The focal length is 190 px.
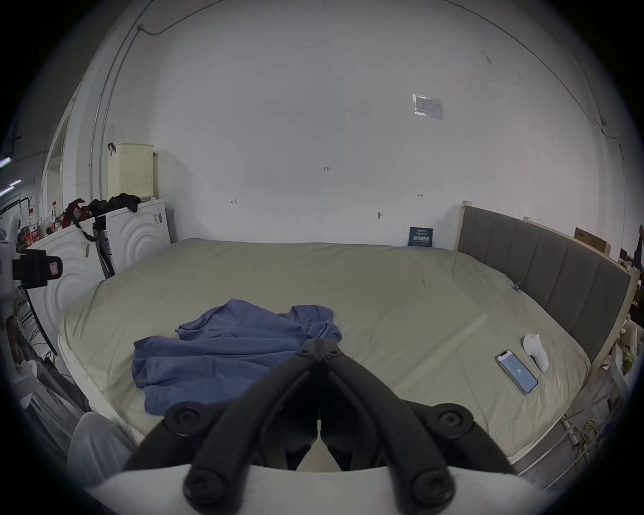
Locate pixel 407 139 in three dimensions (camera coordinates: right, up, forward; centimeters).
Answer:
(53.5, 74.1, 97.0)

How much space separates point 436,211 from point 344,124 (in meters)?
0.82

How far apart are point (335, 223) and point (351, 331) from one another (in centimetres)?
84.4

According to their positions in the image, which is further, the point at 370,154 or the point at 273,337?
the point at 370,154

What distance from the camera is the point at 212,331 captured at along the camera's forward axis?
0.40m

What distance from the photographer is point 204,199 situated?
1189 millimetres

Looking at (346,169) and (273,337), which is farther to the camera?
(346,169)

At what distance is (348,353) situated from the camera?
0.38m

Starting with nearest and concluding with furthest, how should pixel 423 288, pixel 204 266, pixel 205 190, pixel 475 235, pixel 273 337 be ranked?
1. pixel 273 337
2. pixel 423 288
3. pixel 204 266
4. pixel 475 235
5. pixel 205 190

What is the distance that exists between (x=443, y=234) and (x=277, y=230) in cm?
114.6

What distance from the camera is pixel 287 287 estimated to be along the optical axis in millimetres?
636

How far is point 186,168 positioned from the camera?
111.0cm

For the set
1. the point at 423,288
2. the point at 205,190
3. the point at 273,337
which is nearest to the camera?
the point at 273,337

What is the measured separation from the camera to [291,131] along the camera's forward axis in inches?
39.73

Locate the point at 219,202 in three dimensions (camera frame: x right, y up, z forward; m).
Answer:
(-0.727, 0.395, 1.188)

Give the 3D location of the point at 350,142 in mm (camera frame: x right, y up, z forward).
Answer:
(168, 698, 1014)

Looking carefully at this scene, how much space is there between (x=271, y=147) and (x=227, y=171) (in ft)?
1.15

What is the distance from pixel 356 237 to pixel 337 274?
53.5 centimetres

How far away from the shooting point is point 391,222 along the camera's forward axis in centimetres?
116.2

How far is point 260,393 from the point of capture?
0.06 m

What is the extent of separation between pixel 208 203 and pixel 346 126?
1081mm

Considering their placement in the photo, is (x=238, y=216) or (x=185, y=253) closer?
(x=185, y=253)

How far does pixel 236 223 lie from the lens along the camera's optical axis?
1.23m
